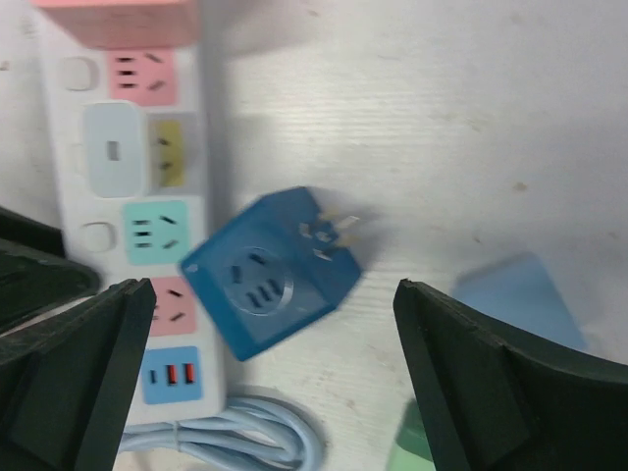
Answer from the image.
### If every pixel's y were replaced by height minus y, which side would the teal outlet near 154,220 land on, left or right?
left

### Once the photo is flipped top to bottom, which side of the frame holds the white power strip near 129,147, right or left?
left

